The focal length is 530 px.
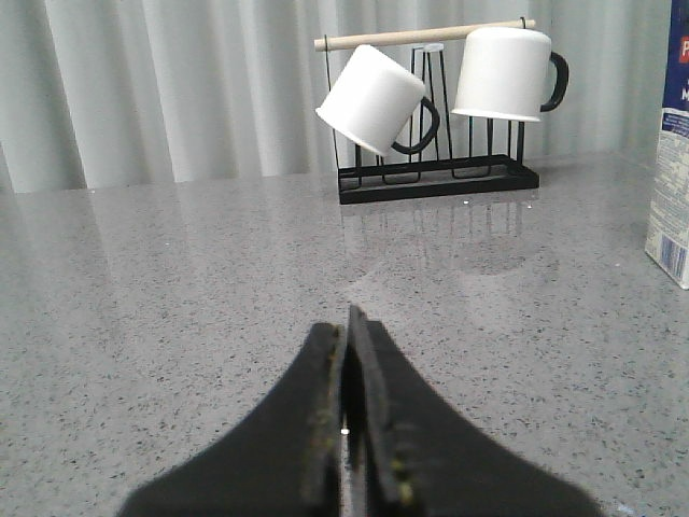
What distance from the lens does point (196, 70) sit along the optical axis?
29.59 inches

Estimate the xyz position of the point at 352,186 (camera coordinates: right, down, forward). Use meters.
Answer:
(0.009, -0.060, 0.664)

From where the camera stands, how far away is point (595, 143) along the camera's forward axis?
77.7cm

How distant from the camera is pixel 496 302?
354mm

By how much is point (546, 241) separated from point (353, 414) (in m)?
0.388

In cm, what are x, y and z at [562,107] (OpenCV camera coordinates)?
(31.2, -18.3, 76.5)

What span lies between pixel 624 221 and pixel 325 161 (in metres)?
0.437

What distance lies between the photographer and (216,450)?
0.067 m

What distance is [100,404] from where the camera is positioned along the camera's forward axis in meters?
0.283

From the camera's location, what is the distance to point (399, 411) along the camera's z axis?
0.255 feet

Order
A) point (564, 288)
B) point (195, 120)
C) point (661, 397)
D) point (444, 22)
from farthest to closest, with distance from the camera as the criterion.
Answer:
point (195, 120)
point (444, 22)
point (564, 288)
point (661, 397)

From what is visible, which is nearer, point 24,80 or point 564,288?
point 564,288

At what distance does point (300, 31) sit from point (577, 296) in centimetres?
55.8

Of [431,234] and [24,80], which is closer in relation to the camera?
[431,234]

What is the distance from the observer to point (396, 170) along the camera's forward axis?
717 millimetres

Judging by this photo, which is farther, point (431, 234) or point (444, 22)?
point (444, 22)

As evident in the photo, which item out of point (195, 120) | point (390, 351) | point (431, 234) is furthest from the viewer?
point (195, 120)

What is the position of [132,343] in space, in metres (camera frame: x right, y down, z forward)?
(-0.137, 0.070, 0.343)

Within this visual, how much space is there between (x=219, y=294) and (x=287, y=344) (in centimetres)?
10.1

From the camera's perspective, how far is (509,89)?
53.5cm

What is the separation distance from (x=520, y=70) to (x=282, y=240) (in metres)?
0.290

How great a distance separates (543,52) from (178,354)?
44.6 cm

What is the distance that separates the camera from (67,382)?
30.5 cm
